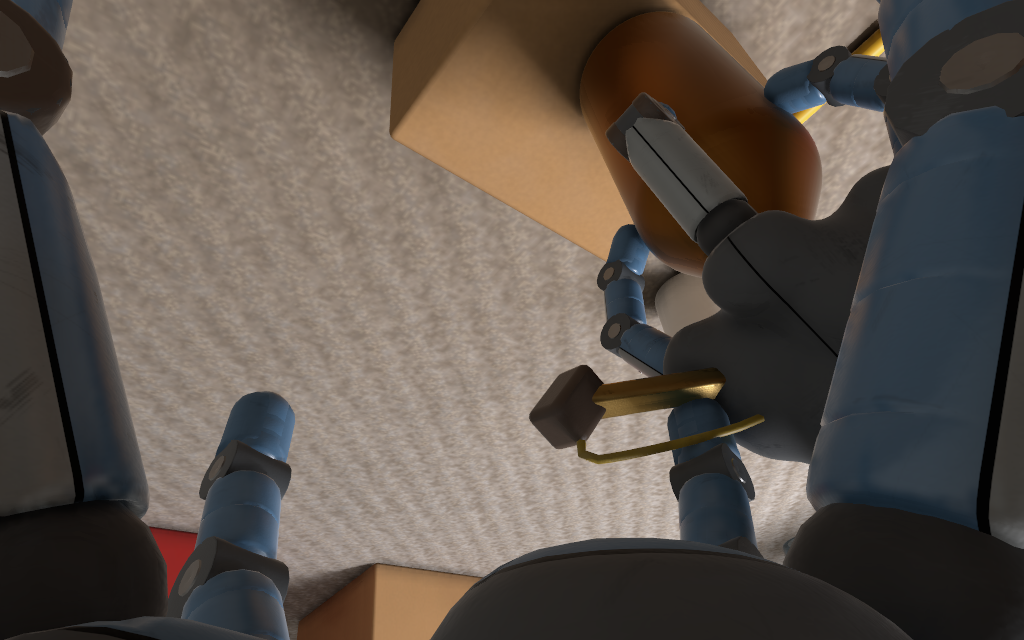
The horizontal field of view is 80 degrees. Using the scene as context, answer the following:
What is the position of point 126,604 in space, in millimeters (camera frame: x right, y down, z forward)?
(-32, 24, 51)

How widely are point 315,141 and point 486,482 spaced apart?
2.702 feet

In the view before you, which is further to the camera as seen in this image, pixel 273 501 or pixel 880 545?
pixel 273 501

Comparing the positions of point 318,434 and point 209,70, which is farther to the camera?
point 318,434

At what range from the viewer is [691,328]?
0.239 m

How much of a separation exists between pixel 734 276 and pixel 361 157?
1.755 ft

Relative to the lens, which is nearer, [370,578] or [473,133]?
[473,133]

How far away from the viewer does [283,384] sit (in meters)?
0.941

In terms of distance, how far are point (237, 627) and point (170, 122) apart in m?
0.607

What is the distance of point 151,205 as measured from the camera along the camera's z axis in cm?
67.5

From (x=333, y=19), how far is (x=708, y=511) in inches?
21.15

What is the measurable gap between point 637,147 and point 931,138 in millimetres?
175

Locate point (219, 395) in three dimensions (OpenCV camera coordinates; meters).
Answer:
(-0.451, 0.117, 0.946)

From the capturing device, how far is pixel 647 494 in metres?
1.382

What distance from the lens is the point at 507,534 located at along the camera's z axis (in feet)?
4.837

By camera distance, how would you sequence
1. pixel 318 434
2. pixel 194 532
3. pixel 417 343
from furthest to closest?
1. pixel 194 532
2. pixel 318 434
3. pixel 417 343

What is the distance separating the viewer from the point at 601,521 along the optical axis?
1.472m

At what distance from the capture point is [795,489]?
1.445 meters

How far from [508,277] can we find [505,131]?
0.356 metres

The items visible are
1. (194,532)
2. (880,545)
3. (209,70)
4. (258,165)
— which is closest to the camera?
(880,545)

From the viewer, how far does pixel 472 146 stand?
0.477 m

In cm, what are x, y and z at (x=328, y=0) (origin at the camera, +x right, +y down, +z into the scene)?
(-16.0, -27.9, 53.5)

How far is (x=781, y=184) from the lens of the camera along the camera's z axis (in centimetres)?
28.6
